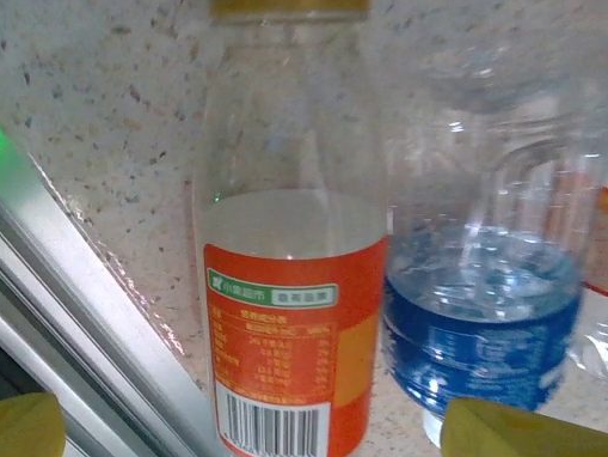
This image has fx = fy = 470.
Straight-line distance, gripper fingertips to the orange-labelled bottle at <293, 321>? It's 3.7 centimetres.
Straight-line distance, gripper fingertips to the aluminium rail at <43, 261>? It's 12.4 centimetres.
